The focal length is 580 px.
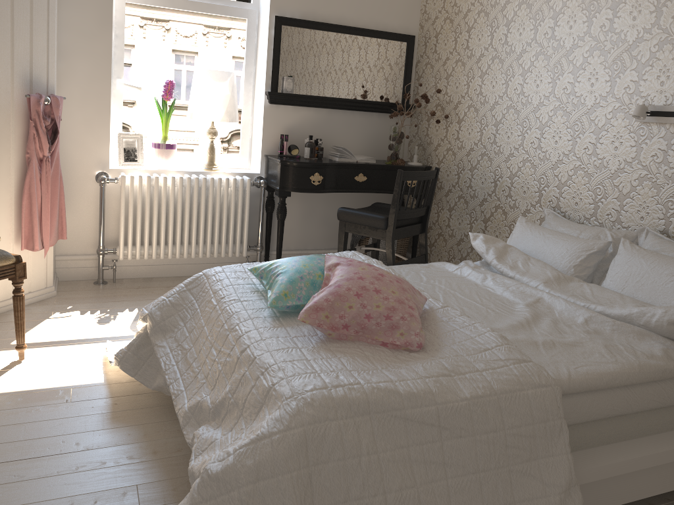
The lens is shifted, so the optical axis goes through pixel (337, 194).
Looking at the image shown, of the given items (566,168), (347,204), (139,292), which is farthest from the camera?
(347,204)

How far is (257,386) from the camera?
1.42 m

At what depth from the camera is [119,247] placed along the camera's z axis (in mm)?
3502

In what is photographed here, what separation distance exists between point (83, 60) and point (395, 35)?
6.78 feet

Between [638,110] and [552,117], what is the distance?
602mm

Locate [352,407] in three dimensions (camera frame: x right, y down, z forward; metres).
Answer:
(0.03, 0.48, 1.29)

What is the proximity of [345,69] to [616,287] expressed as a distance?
243cm

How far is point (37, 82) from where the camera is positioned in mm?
3006

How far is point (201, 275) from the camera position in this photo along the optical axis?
2255mm

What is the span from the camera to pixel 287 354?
1501 mm

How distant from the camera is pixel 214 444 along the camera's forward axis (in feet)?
4.65

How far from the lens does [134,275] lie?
3688mm

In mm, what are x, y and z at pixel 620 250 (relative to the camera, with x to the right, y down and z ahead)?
(1115, 221, 2286)

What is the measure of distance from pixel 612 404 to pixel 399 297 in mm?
659

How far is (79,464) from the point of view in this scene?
70.5 inches

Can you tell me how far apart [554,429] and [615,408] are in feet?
1.09

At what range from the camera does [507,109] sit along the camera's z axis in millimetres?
3320

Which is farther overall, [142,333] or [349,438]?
[142,333]

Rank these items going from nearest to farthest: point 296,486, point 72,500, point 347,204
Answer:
point 296,486
point 72,500
point 347,204

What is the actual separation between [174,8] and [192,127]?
779 mm

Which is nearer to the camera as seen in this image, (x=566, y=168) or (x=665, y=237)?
(x=665, y=237)

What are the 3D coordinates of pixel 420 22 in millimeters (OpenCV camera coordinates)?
(603, -1248, 4208)

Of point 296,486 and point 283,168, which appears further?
point 283,168
